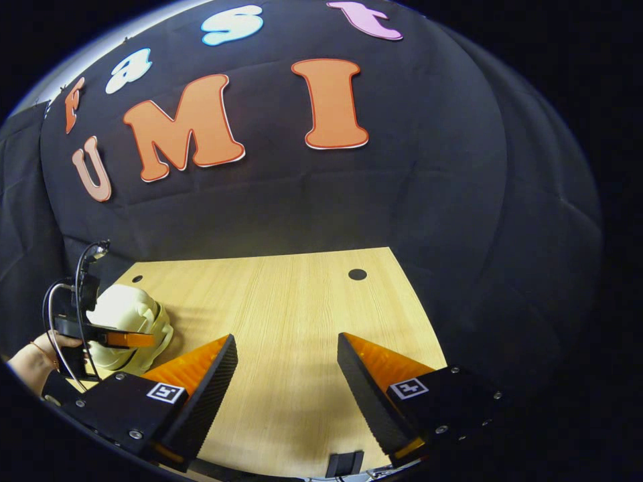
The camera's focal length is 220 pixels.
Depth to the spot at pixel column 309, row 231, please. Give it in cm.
About 66.9 cm.
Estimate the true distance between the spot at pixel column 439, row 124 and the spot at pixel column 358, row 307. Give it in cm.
Estimated: 61.5 cm.
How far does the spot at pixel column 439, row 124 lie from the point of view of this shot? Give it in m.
Roughly 0.458 m from the viewpoint.
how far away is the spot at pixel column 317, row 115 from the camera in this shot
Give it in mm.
Approximately 448 mm.
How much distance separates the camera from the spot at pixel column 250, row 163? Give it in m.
I'd say 0.512 m.
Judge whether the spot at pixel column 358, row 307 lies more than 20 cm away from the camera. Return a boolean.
True
